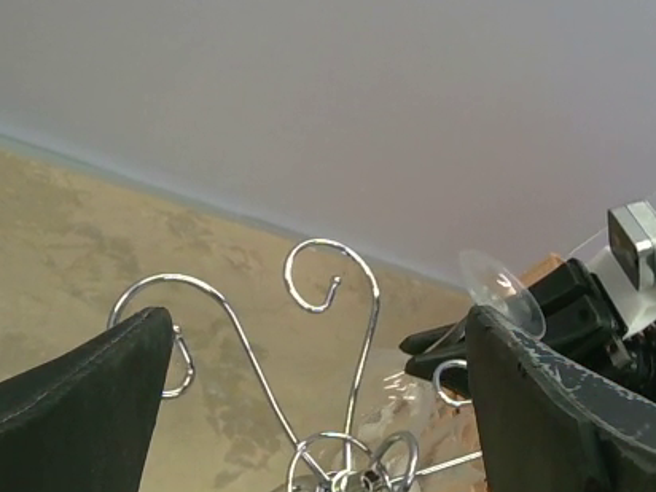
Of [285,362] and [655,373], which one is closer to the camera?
[655,373]

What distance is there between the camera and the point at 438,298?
3.279ft

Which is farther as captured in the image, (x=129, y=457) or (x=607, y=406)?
(x=129, y=457)

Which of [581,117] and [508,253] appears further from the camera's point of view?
[508,253]

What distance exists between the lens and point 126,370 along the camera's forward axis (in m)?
0.12

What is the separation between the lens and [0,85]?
0.65m

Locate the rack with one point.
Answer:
[362,355]

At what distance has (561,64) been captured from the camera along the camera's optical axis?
72.8 cm

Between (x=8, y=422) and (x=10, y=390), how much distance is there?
0.046 feet

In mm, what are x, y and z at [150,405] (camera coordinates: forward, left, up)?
(136, 38, -34)

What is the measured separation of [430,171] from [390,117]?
12.3cm

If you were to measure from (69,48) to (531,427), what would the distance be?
64.4 centimetres

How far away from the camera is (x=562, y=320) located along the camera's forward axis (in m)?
0.37

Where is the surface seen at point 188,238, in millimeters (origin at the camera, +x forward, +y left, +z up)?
(752, 167, 10)

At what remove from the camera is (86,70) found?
0.65 metres

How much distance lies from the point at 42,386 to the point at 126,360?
2.4cm

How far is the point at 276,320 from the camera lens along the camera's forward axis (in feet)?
2.49

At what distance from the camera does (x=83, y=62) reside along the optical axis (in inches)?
25.18
